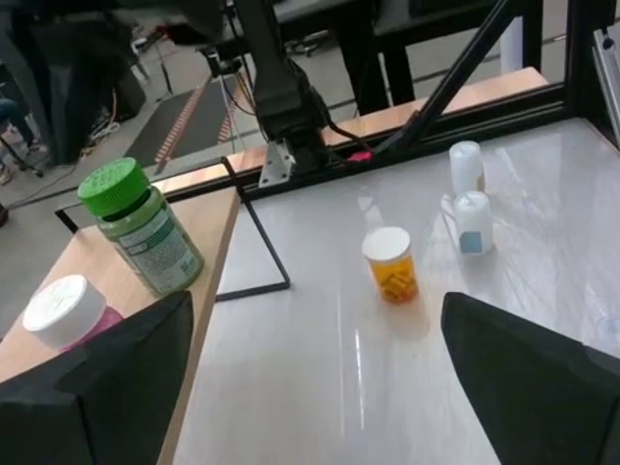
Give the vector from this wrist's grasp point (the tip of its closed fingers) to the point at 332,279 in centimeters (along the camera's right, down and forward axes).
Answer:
(2.2, 3.3, 36.8)

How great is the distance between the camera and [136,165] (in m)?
0.28

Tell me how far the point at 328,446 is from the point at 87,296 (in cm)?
23.1

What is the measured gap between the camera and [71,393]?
0.06 meters

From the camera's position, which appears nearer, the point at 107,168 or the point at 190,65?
the point at 107,168

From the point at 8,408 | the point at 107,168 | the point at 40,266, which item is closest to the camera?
the point at 8,408

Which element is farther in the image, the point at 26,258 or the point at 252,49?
the point at 26,258

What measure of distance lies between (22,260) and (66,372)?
3.24 m

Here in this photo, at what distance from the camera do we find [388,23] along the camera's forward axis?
2.889 feet

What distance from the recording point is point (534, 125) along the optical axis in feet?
1.85

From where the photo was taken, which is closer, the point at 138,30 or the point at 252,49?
the point at 138,30

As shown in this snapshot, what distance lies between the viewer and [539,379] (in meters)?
0.07

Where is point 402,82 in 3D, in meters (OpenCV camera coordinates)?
(0.296, -0.486, 1.375)

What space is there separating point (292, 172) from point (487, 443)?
43.8 cm

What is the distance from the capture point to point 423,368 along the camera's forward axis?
36.6 cm

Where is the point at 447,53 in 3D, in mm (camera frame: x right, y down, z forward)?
(871, -1140, 2728)

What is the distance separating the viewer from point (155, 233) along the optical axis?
0.29 m

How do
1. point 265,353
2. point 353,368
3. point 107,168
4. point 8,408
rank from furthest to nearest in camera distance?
point 265,353 > point 353,368 > point 107,168 > point 8,408

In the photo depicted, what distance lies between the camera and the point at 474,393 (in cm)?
9.4

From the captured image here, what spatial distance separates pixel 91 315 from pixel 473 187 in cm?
41.9

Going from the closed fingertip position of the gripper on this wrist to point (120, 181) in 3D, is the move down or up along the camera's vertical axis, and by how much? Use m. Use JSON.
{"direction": "up", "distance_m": 0.053}

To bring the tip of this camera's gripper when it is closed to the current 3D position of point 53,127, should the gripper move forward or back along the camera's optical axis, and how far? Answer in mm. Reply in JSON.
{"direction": "forward", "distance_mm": 125}

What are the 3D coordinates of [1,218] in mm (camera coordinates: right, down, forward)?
(-2524, -112, 3235)

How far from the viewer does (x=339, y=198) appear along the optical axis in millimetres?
588

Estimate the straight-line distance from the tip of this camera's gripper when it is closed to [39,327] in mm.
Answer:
170

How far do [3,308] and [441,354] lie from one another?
2.75 m

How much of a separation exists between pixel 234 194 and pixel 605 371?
34.8 centimetres
